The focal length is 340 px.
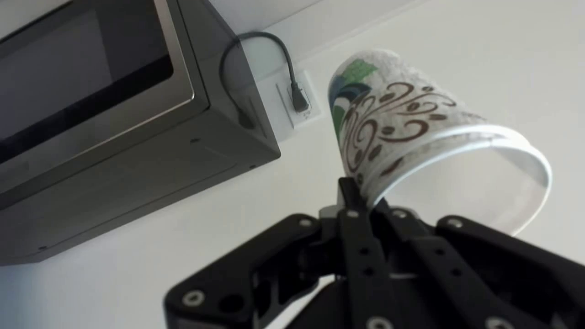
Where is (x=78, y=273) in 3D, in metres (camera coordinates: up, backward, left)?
(-0.237, -0.740, 0.476)

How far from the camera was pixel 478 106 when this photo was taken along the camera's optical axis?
645mm

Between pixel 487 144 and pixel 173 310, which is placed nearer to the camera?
pixel 173 310

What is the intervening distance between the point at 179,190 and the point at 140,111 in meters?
0.286

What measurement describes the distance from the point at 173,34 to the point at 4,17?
0.283m

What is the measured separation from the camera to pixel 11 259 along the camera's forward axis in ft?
2.195

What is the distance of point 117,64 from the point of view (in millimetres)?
401

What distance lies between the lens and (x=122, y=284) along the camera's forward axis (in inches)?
28.20

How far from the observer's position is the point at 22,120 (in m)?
0.423

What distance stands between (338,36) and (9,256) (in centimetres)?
79.4

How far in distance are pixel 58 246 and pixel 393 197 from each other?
0.743 meters

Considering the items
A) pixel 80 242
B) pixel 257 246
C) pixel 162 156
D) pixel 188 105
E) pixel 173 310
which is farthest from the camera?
pixel 80 242

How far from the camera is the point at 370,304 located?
0.074m

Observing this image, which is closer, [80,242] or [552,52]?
[552,52]

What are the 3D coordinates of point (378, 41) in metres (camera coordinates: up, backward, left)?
(0.265, -0.716, -0.179)

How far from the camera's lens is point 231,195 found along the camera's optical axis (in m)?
0.715

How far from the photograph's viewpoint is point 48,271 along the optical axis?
0.755 m

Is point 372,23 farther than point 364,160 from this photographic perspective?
Yes

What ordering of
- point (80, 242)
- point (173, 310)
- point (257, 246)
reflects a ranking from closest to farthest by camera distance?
point (173, 310)
point (257, 246)
point (80, 242)

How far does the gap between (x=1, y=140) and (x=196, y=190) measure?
313mm

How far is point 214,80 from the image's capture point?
0.445 metres

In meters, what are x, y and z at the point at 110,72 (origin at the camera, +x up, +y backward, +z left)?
(0.112, -0.401, 0.220)

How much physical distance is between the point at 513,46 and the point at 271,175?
54.3 cm
